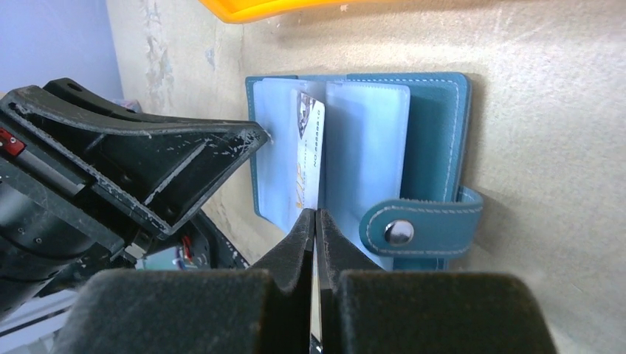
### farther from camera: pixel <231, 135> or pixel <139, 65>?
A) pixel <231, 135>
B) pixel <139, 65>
B) pixel <139, 65>

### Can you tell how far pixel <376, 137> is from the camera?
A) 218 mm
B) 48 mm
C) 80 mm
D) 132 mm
D) 132 mm

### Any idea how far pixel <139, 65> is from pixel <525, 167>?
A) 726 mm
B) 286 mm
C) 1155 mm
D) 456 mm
D) 456 mm

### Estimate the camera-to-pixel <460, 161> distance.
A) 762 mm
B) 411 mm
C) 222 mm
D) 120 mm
D) 120 mm

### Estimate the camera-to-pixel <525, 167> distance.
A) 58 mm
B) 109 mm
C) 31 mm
B) 109 mm

